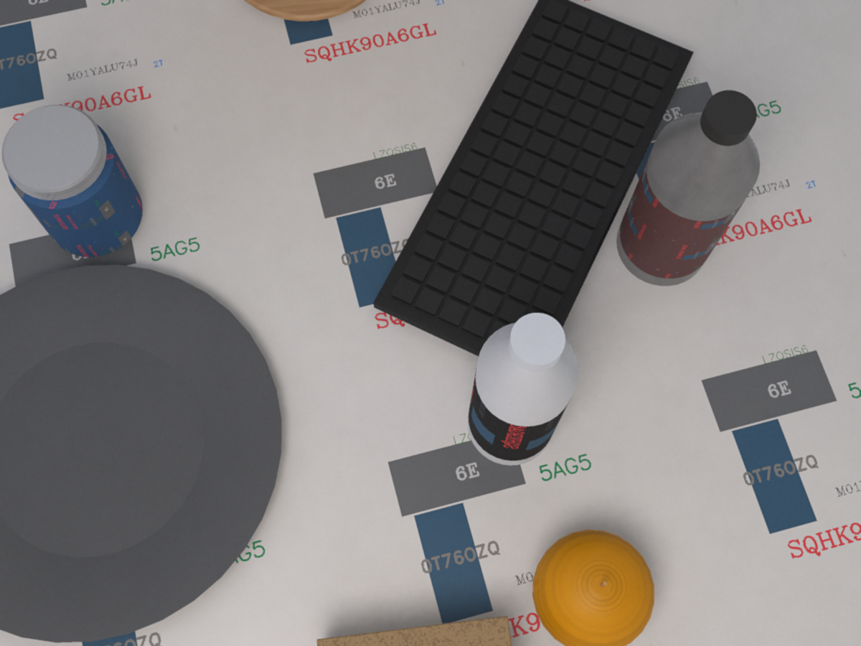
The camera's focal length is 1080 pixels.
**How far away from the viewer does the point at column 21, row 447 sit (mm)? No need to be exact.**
The depth is 748 mm.

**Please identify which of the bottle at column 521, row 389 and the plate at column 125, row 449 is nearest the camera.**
The bottle is closer to the camera.

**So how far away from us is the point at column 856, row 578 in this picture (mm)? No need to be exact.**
Depth: 729 mm.

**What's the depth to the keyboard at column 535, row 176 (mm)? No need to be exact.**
Depth: 812 mm.

